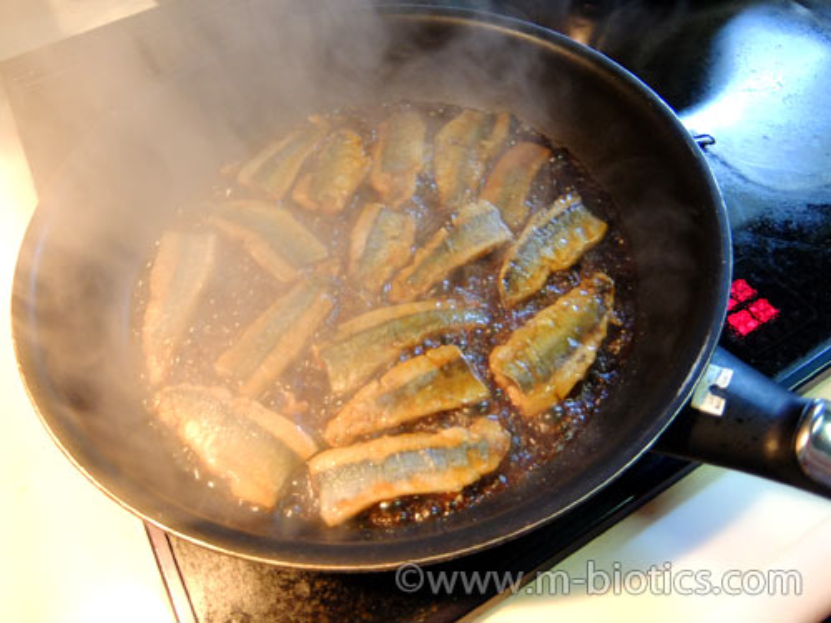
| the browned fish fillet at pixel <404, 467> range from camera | 317 millimetres |
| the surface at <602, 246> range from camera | 396 millimetres |
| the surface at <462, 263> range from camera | 380 millimetres |
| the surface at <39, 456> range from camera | 365 millimetres |
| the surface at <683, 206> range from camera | 352 millimetres |
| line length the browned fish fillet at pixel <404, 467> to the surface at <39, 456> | 176 millimetres |
